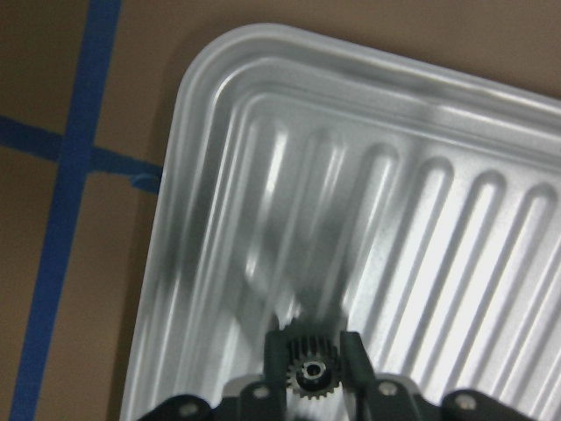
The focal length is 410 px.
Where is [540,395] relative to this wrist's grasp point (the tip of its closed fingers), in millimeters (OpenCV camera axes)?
(95, 19, 8)

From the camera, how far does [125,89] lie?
13.5 cm

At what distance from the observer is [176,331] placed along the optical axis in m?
0.156

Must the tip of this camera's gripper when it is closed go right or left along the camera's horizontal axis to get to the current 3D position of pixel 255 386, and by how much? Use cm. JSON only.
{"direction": "left", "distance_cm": 1.9}

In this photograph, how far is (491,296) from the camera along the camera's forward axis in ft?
0.513

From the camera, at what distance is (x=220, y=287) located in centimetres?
15.2

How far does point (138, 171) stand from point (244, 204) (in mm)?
39

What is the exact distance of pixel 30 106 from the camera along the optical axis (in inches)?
5.34

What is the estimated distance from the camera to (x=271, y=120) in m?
0.138

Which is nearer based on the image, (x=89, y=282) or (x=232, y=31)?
(x=232, y=31)

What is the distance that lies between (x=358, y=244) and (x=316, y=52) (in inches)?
2.68

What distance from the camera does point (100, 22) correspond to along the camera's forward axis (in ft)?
0.427

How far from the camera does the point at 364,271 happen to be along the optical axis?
0.153m

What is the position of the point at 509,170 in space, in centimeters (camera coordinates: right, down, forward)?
(8.1, -1.4, 14.5)

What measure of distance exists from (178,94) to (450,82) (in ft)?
0.286

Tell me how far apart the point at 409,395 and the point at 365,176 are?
7.1cm

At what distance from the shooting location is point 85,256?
0.489 feet

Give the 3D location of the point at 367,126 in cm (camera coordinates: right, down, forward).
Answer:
(2.9, -2.9, 14.0)

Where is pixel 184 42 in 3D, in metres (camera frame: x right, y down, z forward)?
(-0.032, -0.055, 0.132)

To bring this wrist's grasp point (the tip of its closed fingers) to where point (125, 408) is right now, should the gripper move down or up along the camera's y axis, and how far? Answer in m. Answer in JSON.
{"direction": "down", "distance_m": 0.020}

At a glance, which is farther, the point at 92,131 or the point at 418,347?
the point at 418,347

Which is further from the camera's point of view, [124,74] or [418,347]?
[418,347]

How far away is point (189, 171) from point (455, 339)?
0.121m

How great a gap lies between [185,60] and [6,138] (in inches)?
2.63

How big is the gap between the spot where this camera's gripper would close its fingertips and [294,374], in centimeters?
1.6
